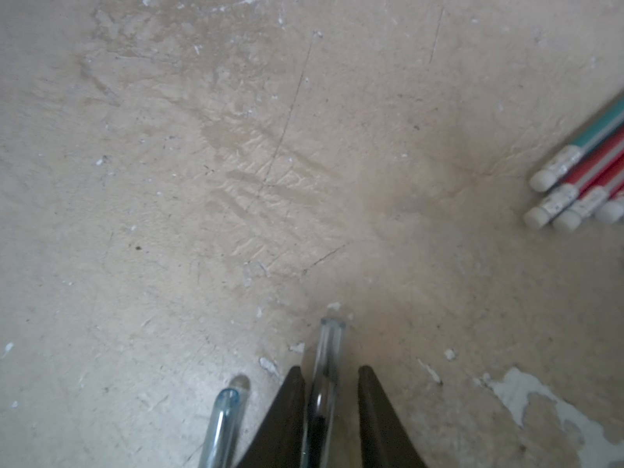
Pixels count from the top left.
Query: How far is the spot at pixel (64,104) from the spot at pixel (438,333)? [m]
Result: 0.18 meters
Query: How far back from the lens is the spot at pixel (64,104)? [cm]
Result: 12 centimeters
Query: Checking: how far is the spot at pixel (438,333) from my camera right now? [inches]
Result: 4 inches
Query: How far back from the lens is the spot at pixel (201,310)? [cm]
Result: 11 centimeters
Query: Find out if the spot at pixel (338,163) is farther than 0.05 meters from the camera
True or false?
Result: True
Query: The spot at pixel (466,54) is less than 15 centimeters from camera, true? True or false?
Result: True
